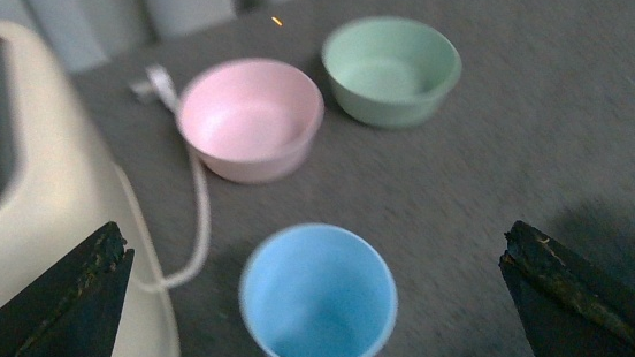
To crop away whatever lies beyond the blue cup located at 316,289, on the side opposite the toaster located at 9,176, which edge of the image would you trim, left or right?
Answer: Right
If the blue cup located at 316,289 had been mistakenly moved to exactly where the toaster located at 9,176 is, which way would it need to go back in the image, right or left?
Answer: Right
